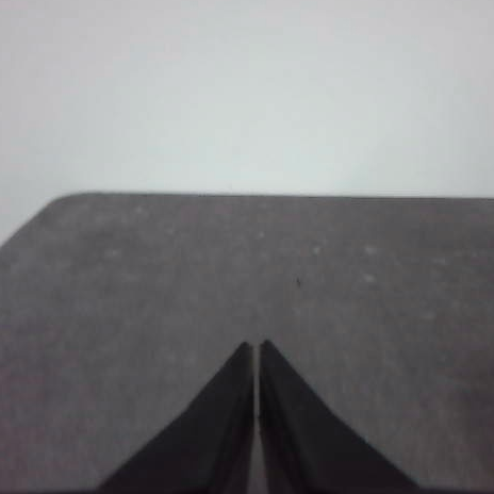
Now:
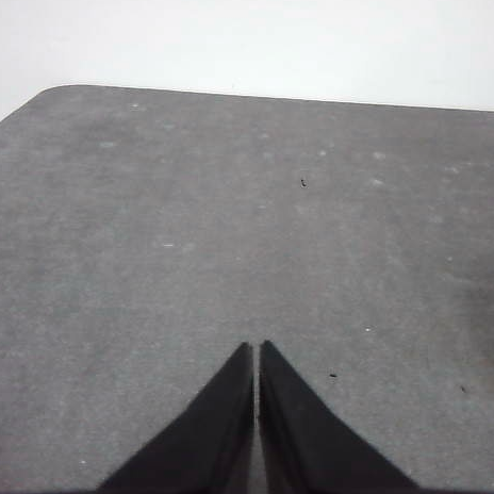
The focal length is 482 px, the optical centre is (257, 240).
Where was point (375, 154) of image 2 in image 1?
[366, 249]
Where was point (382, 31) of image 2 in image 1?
[365, 133]
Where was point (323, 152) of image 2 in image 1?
[316, 249]
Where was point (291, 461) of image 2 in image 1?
on the gripper
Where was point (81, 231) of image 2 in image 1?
[87, 347]
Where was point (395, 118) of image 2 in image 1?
[384, 210]
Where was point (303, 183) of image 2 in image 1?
[299, 283]
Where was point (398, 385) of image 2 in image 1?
out of view
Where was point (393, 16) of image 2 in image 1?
[374, 120]
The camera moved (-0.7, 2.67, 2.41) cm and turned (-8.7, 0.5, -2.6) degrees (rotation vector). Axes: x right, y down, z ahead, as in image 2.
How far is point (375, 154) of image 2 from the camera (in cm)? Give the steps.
In image 1: (366, 249)
Lens distortion: small
Corrected for the turn = (366, 249) rotated by (8.7, -0.5, 2.6) degrees = (364, 180)
Parallax in y = 180 - 154 = 26 px
Pixels from centre = 180 - 240 = -60 px
Depth = (focal length × move down - pixels from centre × move ahead) / parallax = (482 × 2.67 - (-60) × 2.41) / 26 = (1286.94 - (-144.6)) / 26 = 1431.54 / 26 = 55.1 cm
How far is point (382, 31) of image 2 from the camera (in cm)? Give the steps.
In image 1: (365, 133)
Lens distortion: small
Corrected for the turn = (365, 133) rotated by (8.7, -0.5, 2.6) degrees = (372, 58)
Parallax in y = 58 - 31 = 27 px
Pixels from centre = 58 - 240 = -182 px
Depth = (focal length × move down - pixels from centre × move ahead) / parallax = (482 × 2.67 - (-182) × 2.41) / 27 = (1286.94 - (-438.62)) / 27 = 1725.56 / 27 = 63.9 cm
